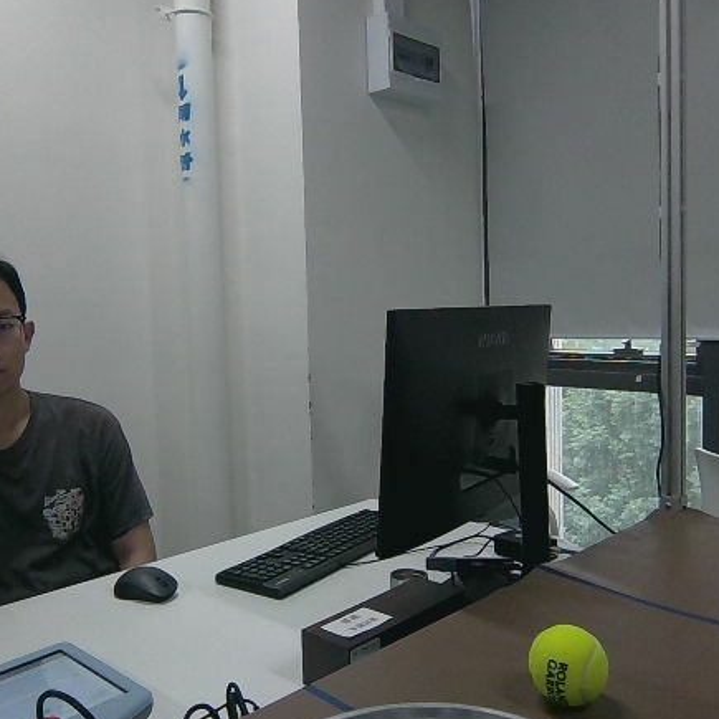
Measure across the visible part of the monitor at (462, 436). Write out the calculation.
Actual size ~ 31.6 cm
Edge pixels: (462, 522), (464, 307)
Size in the image = sqrt((464 - 462)**2 + (522 - 307)**2) = 215 px
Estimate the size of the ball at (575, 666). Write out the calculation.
Actual size ~ 6.6 cm
Edge pixels: (529, 666), (607, 666)
Size in the image = 607 - 529 = 78 px
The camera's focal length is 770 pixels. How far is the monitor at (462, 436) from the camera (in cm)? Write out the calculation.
Depth = focal length * actual size / size in the image = 770 * 31.6 / 215 = 113.2 cm
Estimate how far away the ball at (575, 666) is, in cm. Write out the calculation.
Depth = focal length * actual size / size in the image = 770 * 6.6 / 78 = 65.2 cm
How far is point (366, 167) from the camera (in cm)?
246.2
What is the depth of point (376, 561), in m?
1.344
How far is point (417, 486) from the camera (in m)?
1.020
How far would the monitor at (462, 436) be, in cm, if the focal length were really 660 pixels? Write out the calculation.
Depth = focal length * actual size / size in the image = 660 * 31.6 / 215 = 97.0 cm
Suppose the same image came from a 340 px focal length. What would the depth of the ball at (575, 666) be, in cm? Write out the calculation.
Depth = focal length * actual size / size in the image = 340 * 6.6 / 78 = 28.8 cm
